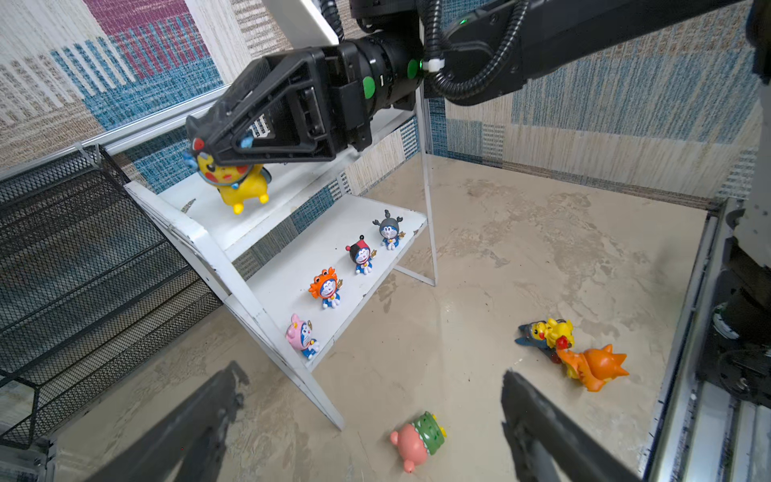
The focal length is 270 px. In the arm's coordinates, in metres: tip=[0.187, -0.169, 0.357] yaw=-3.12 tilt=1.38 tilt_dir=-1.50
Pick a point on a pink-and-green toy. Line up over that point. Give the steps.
Pink-and-green toy: pixel (416, 438)
Spot straight below the gripper: below the picture
Offset right in the picture ≈ -0.015 m
Offset up in the picture ≈ 0.076 m
Picture right, in the arm's axes = (cos(yaw), sin(yaw)) = (cos(-3.12), sin(-3.12)) = (-1.000, -0.022)
Picture up, in the arm's axes = (-sin(yaw), cos(yaw)) = (0.022, -1.000)
Move = offset right × picture right + offset up × picture up = -0.015 × (-1.000, -0.022) + 0.076 × (0.022, -1.000) = (0.017, -0.076) m
New position = tip + move = (0.187, -0.169) + (0.017, -0.076) = (0.204, -0.245) m
Distance to move = √(0.017² + (-0.076)²) = 0.078 m
Lined up to begin with (within 0.02 m)? 0.078 ≥ 0.02, so no
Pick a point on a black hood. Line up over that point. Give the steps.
Black hood: pixel (237, 187)
Spot straight below the gripper: below the picture
Offset right in the picture ≈ -0.094 m
Offset up in the picture ≈ 0.137 m
Picture right, in the arm's axes = (cos(yaw), sin(yaw)) = (cos(-3.12), sin(-3.12)) = (-1.000, -0.022)
Picture up, in the arm's axes = (-sin(yaw), cos(yaw)) = (0.022, -1.000)
Move = offset right × picture right + offset up × picture up = -0.094 × (-1.000, -0.022) + 0.137 × (0.022, -1.000) = (0.097, -0.135) m
New position = tip + move = (0.187, -0.169) + (0.097, -0.135) = (0.284, -0.304) m
Distance to move = √(0.097² + (-0.135)²) = 0.166 m
Lined up to begin with (within 0.02 m)? 0.166 ≥ 0.02, so no
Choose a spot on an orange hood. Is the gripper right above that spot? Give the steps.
Orange hood: pixel (595, 364)
Spot straight below the gripper: below the picture
Offset right in the picture ≈ 0.230 m
Offset up in the picture ≈ 0.134 m
Picture right, in the arm's axes = (cos(yaw), sin(yaw)) = (cos(-3.12), sin(-3.12)) = (-1.000, -0.022)
Picture up, in the arm's axes = (-sin(yaw), cos(yaw)) = (0.022, -1.000)
Move = offset right × picture right + offset up × picture up = 0.230 × (-1.000, -0.022) + 0.134 × (0.022, -1.000) = (-0.227, -0.139) m
New position = tip + move = (0.187, -0.169) + (-0.227, -0.139) = (-0.040, -0.308) m
Distance to move = √((-0.227)² + (-0.139)²) = 0.266 m
Lined up (within 0.02 m)? 0.266 ≥ 0.02, so no
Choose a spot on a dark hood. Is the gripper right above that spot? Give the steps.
Dark hood: pixel (530, 331)
Spot straight below the gripper: below the picture
Offset right in the picture ≈ 0.176 m
Offset up in the picture ≈ 0.192 m
Picture right, in the arm's axes = (cos(yaw), sin(yaw)) = (cos(-3.12), sin(-3.12)) = (-1.000, -0.022)
Picture up, in the arm's axes = (-sin(yaw), cos(yaw)) = (0.022, -1.000)
Move = offset right × picture right + offset up × picture up = 0.176 × (-1.000, -0.022) + 0.192 × (0.022, -1.000) = (-0.172, -0.196) m
New position = tip + move = (0.187, -0.169) + (-0.172, -0.196) = (0.015, -0.365) m
Distance to move = √((-0.172)² + (-0.196)²) = 0.261 m
Lined up (within 0.02 m)? 0.261 ≥ 0.02, so no
